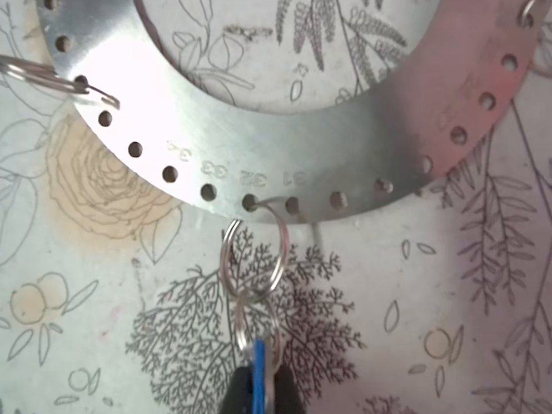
The point at column 159, row 297 from the point at column 4, row 200, distance?
1: 14 cm
2: 8 cm
3: 5 cm
3
Guess how far the point at column 148, row 166 is from the lens.
1: 19 cm
2: 10 cm
2
Find the depth of the point at column 4, row 200.
1: 7 cm
2: 10 cm
3: 15 cm
4: 5 cm
2
Depth to the point at column 475, row 150, please.
1: 7 cm
2: 10 cm
2
Give me the depth of the point at column 175, row 185.
1: 6 cm
2: 10 cm
3: 3 cm
4: 18 cm
2
Along the viewing direction, how far away is the point at column 159, row 297?
1: 11 cm
2: 7 cm
3: 4 cm
1
what is distance between the point at column 175, row 185 and the point at column 148, row 166
1: 2 cm
2: 1 cm
2
